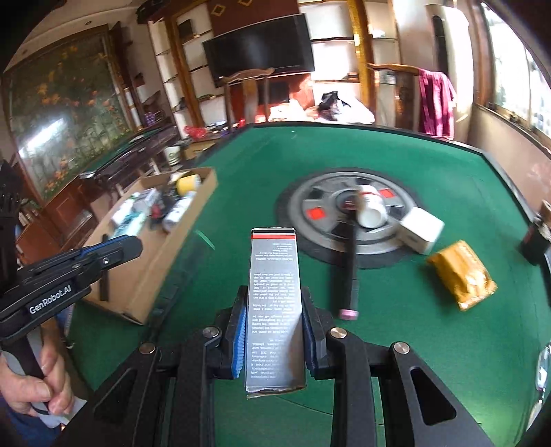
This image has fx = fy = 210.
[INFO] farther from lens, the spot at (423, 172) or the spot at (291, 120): The spot at (291, 120).
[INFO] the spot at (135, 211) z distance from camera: 342 millimeters.
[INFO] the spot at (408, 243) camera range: 216 millimeters.
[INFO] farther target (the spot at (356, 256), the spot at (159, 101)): The spot at (159, 101).
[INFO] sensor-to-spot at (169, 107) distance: 2364 millimeters.
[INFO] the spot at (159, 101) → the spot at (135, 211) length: 3265 millimeters.
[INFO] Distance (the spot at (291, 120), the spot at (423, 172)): 1695 millimeters.
